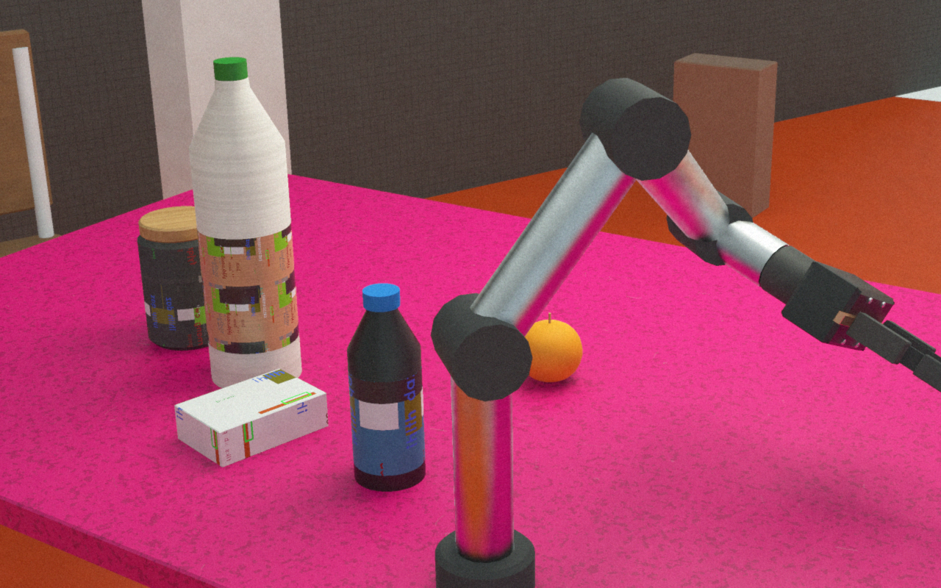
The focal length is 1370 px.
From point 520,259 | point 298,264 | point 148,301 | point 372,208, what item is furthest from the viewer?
point 372,208

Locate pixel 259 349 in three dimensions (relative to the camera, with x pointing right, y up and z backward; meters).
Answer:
(-0.200, -0.053, -1.299)

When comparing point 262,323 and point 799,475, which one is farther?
point 262,323

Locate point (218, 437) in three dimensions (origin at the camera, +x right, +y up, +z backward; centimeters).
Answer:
(-21.4, -12.2, -116.4)

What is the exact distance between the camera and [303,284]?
1.58 meters

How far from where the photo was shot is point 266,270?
1.28m

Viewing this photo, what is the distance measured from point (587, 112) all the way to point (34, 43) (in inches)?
114.60

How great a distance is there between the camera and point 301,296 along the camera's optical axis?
1.55m

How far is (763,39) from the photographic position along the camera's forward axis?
4955 mm

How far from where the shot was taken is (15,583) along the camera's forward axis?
2335 mm

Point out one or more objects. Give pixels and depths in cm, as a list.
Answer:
- box (251, 417): 118.7 cm

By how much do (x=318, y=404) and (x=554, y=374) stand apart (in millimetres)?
227

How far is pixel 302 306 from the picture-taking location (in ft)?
4.98

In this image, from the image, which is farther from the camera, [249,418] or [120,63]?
[120,63]

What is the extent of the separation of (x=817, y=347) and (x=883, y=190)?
3086 millimetres

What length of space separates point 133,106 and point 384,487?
279.2 cm

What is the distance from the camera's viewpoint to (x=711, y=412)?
4.105ft

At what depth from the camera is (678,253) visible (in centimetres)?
164.9
